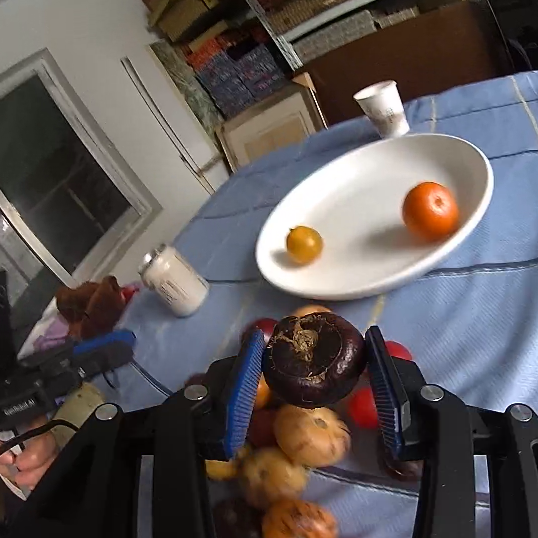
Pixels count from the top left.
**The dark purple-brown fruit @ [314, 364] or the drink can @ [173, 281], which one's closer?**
the dark purple-brown fruit

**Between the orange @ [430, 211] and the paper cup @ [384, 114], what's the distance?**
11.3 inches

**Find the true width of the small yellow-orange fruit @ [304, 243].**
1.5 inches

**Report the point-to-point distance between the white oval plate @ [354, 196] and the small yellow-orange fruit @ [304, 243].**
4.5 inches

